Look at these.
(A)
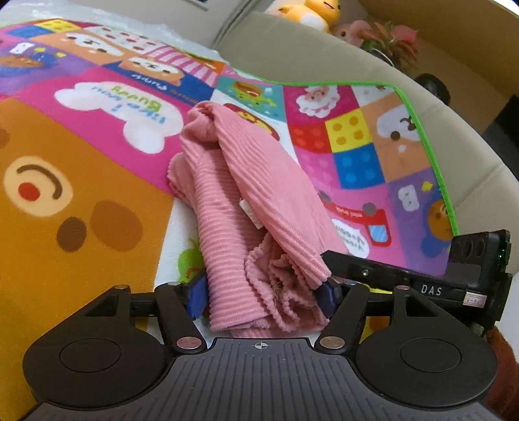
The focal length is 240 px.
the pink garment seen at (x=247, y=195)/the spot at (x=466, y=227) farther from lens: the spot at (x=466, y=227)
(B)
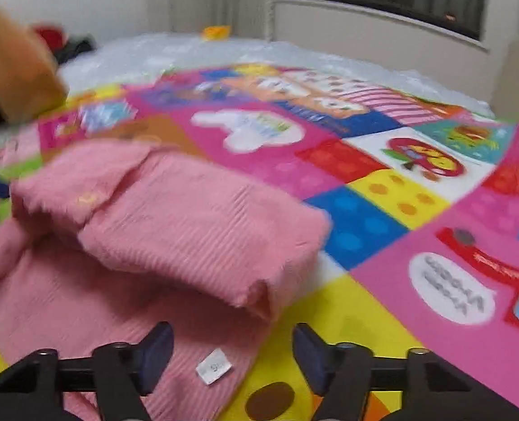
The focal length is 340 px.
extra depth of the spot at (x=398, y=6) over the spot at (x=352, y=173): 1.413 m
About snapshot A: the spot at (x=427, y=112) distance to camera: 0.384 m
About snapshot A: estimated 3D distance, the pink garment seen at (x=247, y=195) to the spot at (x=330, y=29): 1.361 m
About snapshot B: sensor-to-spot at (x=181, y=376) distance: 0.168 m
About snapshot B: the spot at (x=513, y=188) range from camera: 0.374 m
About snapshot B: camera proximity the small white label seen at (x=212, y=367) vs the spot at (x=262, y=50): the small white label seen at (x=212, y=367)
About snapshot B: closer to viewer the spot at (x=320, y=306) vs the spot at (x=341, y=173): the spot at (x=320, y=306)
